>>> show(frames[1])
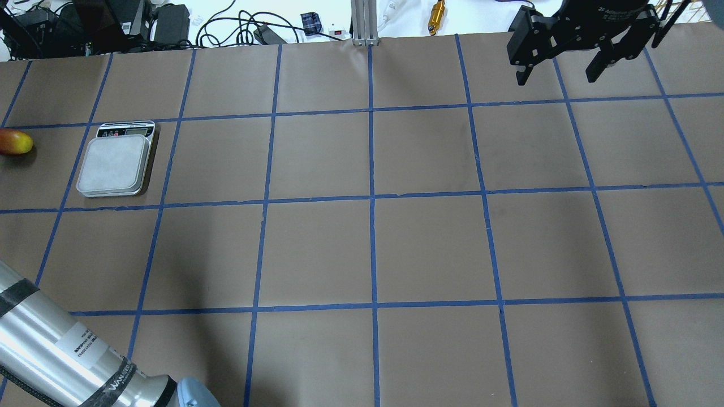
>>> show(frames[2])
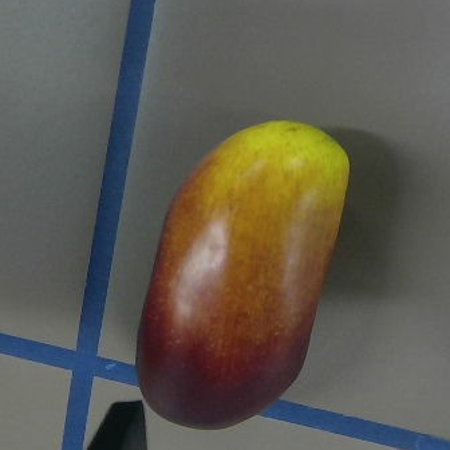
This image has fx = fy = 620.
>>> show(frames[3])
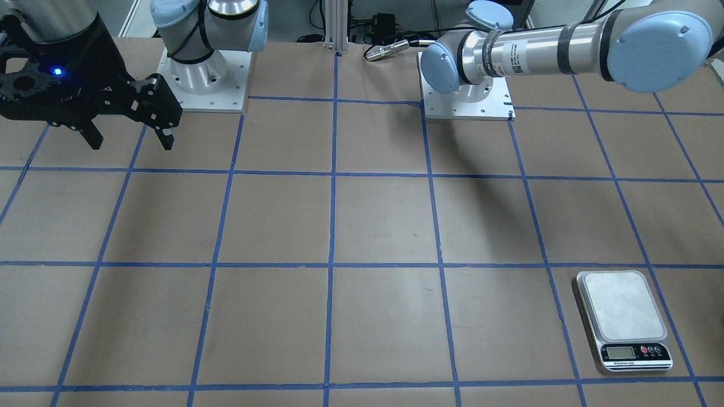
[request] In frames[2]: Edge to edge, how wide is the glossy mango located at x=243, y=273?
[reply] 5.8 cm
